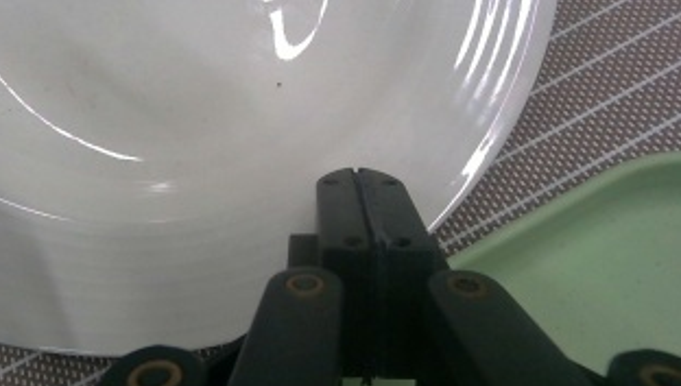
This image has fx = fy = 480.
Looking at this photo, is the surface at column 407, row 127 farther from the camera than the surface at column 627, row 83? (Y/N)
N.
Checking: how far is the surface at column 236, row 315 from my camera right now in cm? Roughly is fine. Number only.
9
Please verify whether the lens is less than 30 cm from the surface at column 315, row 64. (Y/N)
Y.
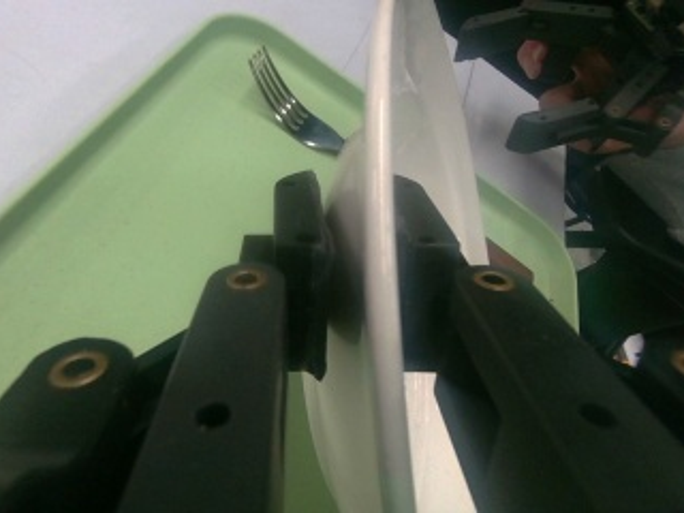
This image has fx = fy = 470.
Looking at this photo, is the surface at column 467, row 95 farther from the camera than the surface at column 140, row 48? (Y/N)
Y.
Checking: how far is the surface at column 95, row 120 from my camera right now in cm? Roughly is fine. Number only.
18
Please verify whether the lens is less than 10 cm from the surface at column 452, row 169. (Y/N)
N.
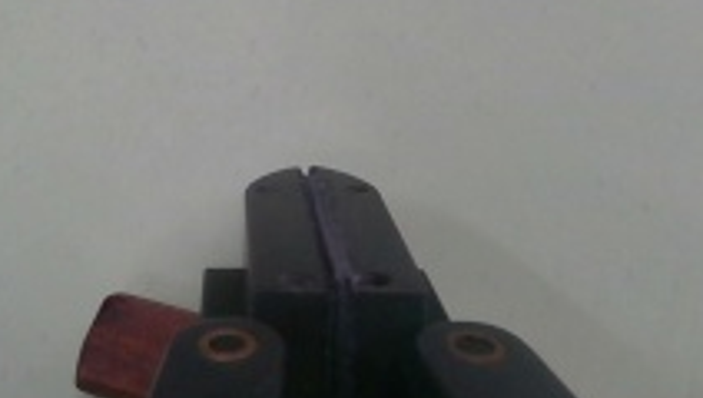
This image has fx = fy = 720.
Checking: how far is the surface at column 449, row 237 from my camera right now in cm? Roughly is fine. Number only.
12
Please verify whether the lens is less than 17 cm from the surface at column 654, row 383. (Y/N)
Y.
